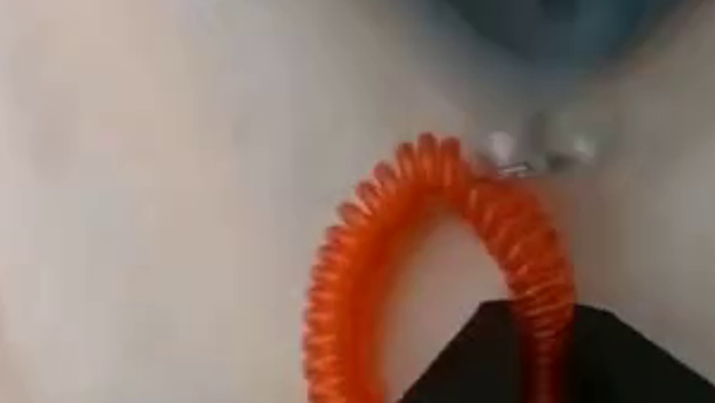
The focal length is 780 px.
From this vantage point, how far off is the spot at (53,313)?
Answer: Depth: 12.0 centimetres.
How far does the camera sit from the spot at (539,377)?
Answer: Estimated at 9.4 centimetres.
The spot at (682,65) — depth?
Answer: Depth: 9.6 centimetres.
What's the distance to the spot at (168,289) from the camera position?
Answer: Maybe 11.5 centimetres.
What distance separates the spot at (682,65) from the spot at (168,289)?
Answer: About 7.8 centimetres apart.
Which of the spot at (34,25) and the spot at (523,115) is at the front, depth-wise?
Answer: That's the spot at (523,115).
